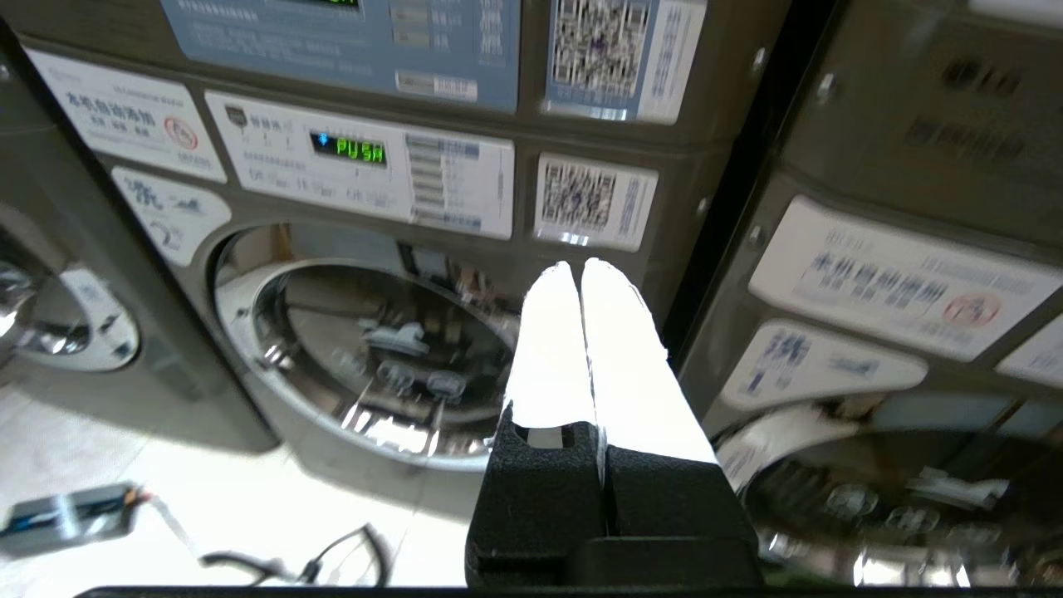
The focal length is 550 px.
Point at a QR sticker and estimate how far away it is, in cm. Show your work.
Location: (600, 31)
Edges: (554, 38), (643, 50)
Size in the image = √((643 - 554)² + (50 - 38)²) = 90 px
Real size ≈ 6.1 cm
Depth = focal length × real size / size in the image = 550 × 6.1 / 90 = 37.3 cm
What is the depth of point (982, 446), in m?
0.556
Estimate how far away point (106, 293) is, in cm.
83.1
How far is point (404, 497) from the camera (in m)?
1.164
